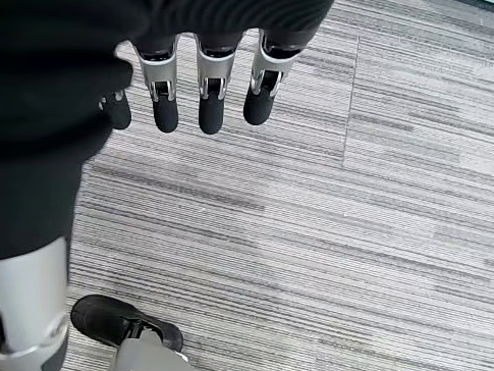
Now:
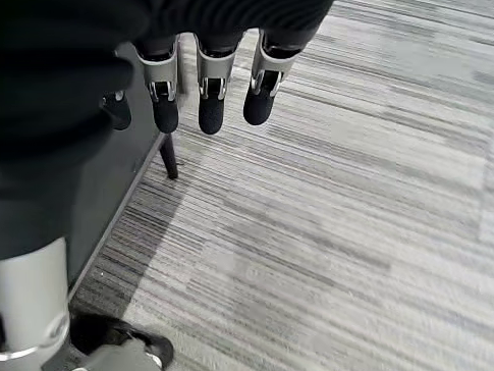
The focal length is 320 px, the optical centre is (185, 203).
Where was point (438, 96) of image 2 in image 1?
hidden
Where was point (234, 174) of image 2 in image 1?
hidden
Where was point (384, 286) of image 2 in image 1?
[259, 229]
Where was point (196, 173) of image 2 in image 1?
hidden
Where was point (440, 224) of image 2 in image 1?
[309, 157]
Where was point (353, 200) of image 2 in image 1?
[227, 144]
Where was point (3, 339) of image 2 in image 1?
on the gripper
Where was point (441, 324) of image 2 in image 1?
[312, 255]
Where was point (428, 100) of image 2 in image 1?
hidden
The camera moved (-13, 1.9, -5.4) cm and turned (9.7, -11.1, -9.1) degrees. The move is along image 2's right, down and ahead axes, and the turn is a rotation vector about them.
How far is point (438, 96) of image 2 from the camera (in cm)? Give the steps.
Same point in image 1: hidden, so can't triangulate
Depth ≈ 70.8 cm
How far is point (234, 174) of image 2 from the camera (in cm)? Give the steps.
Same point in image 1: hidden, so can't triangulate
Depth ≈ 67.0 cm
